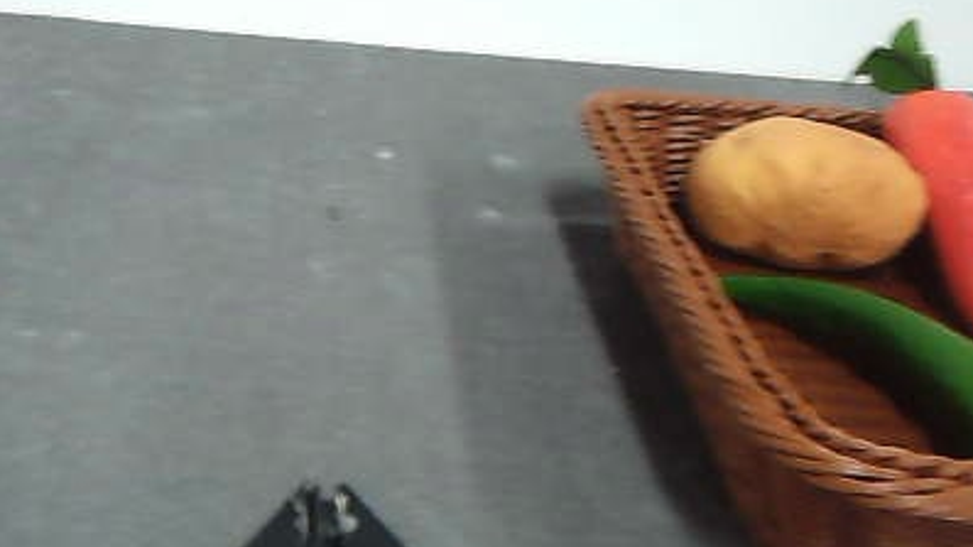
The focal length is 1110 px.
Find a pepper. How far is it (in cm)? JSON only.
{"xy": [920, 356], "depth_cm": 37.7}
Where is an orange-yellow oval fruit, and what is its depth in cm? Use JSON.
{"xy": [802, 190], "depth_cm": 45.3}
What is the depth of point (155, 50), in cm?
72.0
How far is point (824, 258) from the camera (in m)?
0.47
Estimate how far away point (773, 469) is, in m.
0.31
